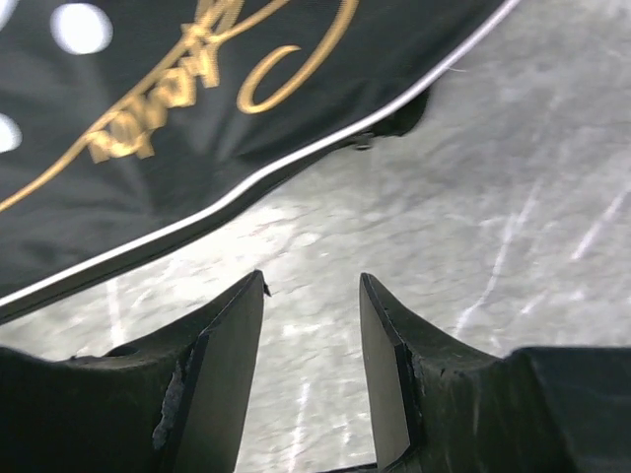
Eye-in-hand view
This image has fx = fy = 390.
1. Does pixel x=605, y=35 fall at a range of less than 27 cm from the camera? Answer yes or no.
Yes
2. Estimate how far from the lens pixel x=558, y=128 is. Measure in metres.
Around 0.202 m
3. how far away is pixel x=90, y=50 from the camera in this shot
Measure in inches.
Around 6.1 in
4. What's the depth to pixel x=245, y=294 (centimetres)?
Around 11.8 cm
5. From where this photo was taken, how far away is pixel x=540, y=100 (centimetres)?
Around 19.7 cm
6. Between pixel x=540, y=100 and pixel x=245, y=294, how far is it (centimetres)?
Around 17.9 cm
